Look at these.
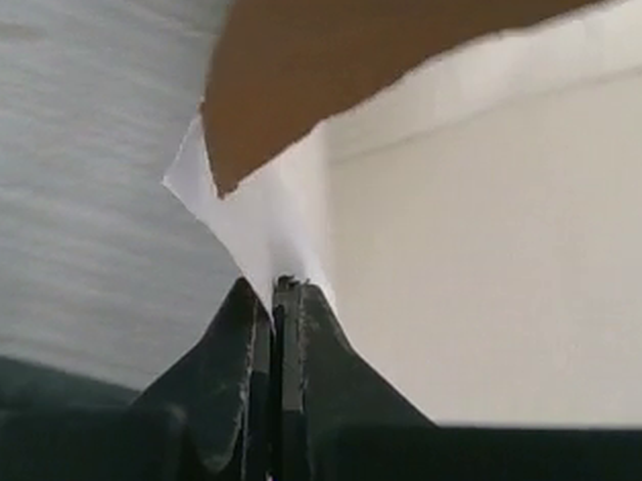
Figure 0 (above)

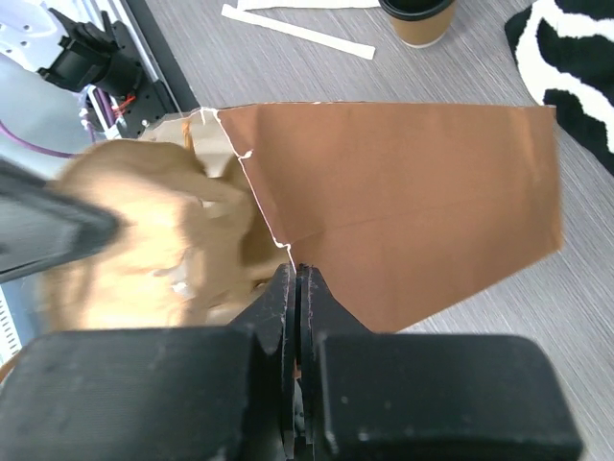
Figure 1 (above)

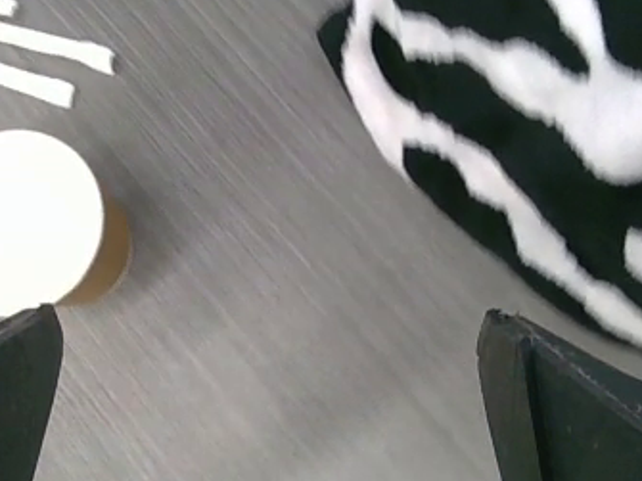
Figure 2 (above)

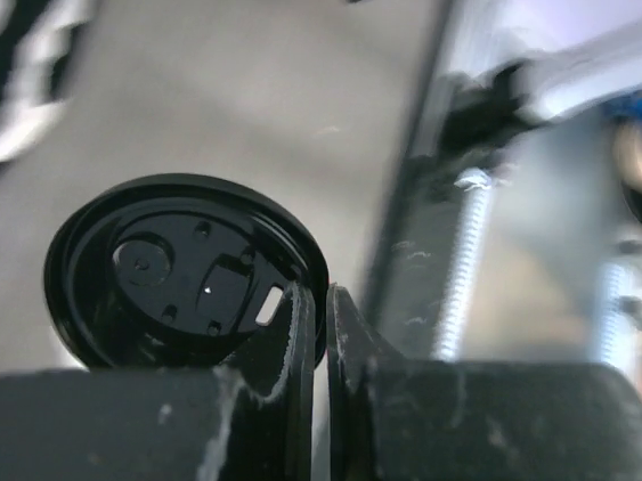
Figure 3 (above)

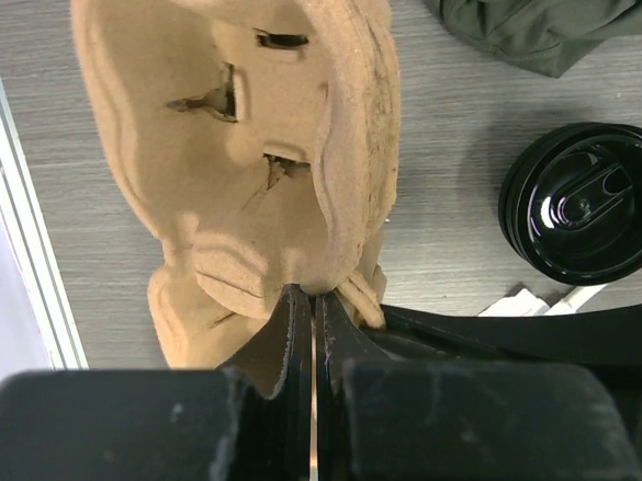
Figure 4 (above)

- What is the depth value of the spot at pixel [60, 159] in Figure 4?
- approximately 289 millimeters
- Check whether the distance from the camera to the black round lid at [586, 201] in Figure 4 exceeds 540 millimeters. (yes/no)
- no
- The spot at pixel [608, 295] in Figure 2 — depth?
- approximately 379 millimeters
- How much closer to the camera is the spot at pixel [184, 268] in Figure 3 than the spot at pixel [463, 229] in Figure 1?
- 61 millimeters
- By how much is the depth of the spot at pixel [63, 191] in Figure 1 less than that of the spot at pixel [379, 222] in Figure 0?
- 264 millimeters
